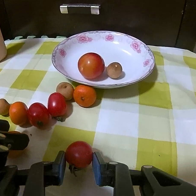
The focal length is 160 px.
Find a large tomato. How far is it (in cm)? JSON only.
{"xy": [91, 65], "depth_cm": 23.8}
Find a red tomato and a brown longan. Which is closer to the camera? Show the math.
Red tomato: at (79, 157), depth ≈ 13.8 cm
Brown longan: at (114, 70), depth ≈ 24.4 cm
Depths: 13.8 < 24.4
Closer: red tomato
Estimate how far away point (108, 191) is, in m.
0.165
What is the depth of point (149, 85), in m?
0.253
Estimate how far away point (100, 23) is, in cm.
32.4
